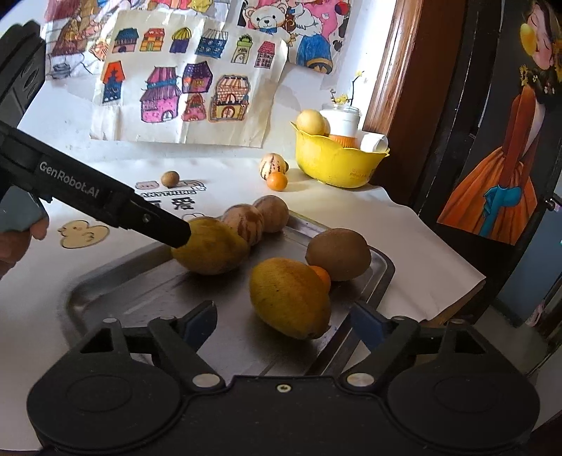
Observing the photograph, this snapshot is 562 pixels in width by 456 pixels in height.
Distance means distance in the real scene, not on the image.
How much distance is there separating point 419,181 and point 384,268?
21.95 inches

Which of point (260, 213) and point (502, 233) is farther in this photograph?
point (502, 233)

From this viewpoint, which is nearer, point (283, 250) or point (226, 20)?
point (283, 250)

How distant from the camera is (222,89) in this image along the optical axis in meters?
0.44

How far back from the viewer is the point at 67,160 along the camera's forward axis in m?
0.08

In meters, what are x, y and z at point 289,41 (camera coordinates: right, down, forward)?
(0.010, -0.423, 0.436)

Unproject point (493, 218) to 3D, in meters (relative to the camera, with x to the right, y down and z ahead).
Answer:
(0.799, -0.091, 0.769)

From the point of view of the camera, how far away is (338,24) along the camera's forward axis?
44.3 cm

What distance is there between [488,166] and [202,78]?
0.86 m

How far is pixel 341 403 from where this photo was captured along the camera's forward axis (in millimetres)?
48

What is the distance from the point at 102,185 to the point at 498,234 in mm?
1203

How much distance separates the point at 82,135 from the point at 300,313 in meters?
0.50

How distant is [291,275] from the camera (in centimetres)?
17.5

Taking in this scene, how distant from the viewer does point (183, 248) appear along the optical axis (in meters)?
0.20

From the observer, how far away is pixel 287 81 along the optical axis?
496 mm

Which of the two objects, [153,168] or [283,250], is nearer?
[283,250]

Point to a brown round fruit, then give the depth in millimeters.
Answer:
(338, 253), 241 millimeters

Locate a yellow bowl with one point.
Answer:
(333,163)

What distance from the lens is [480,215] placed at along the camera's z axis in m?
0.76

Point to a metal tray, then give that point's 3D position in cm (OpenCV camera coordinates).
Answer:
(116, 291), at (-14.6, 4.3, 19.1)
